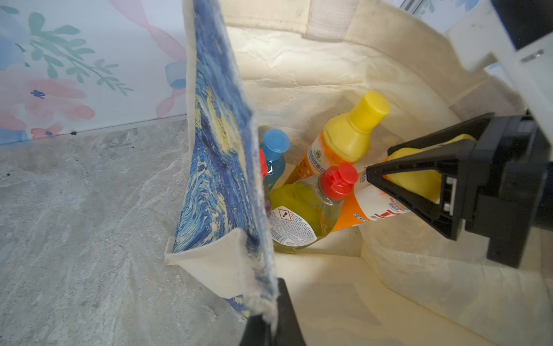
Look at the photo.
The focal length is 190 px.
The spot at pixel <296, 269> is at a depth of 0.308 metres.
Taking depth into account, the spot at pixel <87, 140> and the green bottle at <299, 200> are 0.361 metres apart.
The direct distance between the spot at pixel <209, 185> and the spot at pixel <112, 158> works out to 0.248 metres.
As the crow flies, the spot at pixel <493, 186> to the spot at pixel <296, 269> is 0.253 metres.
